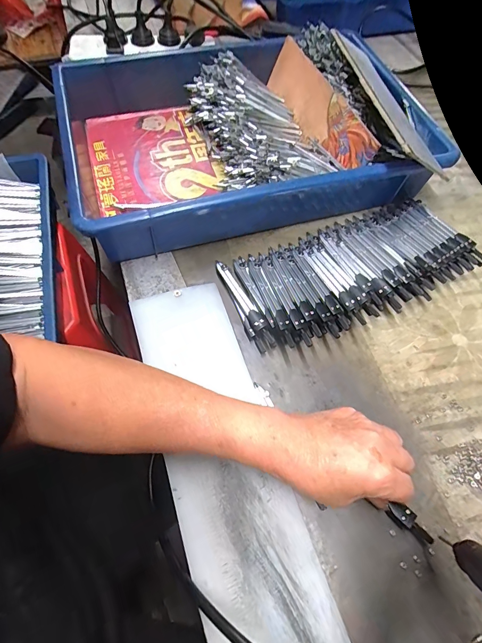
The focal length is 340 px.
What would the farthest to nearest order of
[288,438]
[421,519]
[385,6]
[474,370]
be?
1. [385,6]
2. [474,370]
3. [421,519]
4. [288,438]

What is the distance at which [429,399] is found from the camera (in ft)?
1.078

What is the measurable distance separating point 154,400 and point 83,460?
0.552 ft

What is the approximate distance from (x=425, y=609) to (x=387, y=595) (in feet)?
0.090

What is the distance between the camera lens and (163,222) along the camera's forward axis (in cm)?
33.1

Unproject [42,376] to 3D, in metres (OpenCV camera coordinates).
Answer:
(-0.128, 0.036, 0.218)

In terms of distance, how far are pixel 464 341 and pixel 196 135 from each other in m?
0.421

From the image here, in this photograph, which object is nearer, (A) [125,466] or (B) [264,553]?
(B) [264,553]

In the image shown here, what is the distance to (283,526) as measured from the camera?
26.4 cm

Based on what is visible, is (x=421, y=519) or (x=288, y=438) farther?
(x=421, y=519)

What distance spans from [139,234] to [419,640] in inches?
15.81

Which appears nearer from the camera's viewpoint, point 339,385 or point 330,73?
point 339,385

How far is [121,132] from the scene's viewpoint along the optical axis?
465 millimetres

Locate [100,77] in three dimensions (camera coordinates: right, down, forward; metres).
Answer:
(-0.183, -0.317, 0.439)

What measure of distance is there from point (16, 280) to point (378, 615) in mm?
579

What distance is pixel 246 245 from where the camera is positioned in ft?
1.311

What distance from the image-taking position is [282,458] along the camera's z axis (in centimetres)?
23.9

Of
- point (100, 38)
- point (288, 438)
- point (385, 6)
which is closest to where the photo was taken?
point (288, 438)

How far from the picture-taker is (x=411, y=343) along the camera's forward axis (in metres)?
0.355

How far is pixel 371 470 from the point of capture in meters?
0.227

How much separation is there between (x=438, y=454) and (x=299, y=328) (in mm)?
169

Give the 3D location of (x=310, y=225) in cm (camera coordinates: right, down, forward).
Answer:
(8.7, -12.0, 42.0)

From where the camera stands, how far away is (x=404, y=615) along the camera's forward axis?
0.251 meters
